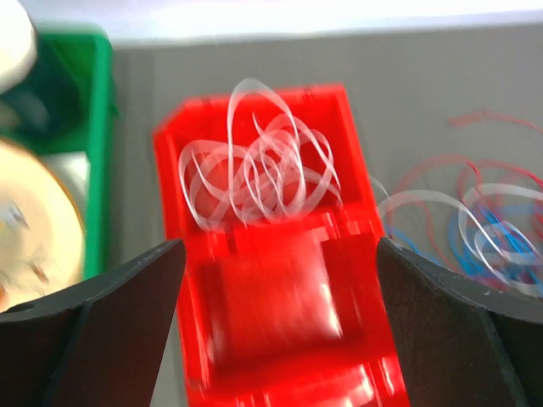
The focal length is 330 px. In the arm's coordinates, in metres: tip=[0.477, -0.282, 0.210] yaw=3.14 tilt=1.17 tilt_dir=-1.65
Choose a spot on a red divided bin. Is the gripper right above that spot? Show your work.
Red divided bin: at (283, 322)
Going straight down, the gripper lands at: (248, 277)
Offset right in the image ≈ 0.035 m
Offset up in the image ≈ -0.042 m
Image right, in the arm's axes = (cos(yaw), sin(yaw)) = (cos(3.14), sin(3.14)) = (-1.000, 0.002)
Image up, in the arm's axes = (-sin(yaw), cos(yaw)) = (-0.002, -1.000)
Move = offset right × image right + offset up × image up = 0.035 × (-1.000, 0.002) + (-0.042) × (-0.002, -1.000) = (-0.035, 0.042) m
Goal = tip + move = (0.477, -0.282) + (-0.035, 0.042) = (0.442, -0.240) m
Length of the move = √((-0.035)² + 0.042²) = 0.055 m
Lined up (within 0.02 m)? 0.055 ≥ 0.02, so no
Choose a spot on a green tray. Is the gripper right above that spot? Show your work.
Green tray: at (86, 52)
Going straight down, the gripper lands at: (248, 277)
Offset right in the image ≈ -0.165 m
Offset up in the image ≈ 0.207 m
Image right, in the arm's axes = (cos(yaw), sin(yaw)) = (cos(3.14), sin(3.14)) = (-1.000, 0.002)
Image up, in the arm's axes = (-sin(yaw), cos(yaw)) = (-0.002, -1.000)
Move = offset right × image right + offset up × image up = -0.165 × (-1.000, 0.002) + 0.207 × (-0.002, -1.000) = (0.165, -0.207) m
Goal = tip + move = (0.477, -0.282) + (0.165, -0.207) = (0.642, -0.489) m
Length of the move = √(0.165² + (-0.207)²) = 0.265 m
Lined up (within 0.02 m)? 0.265 ≥ 0.02, so no
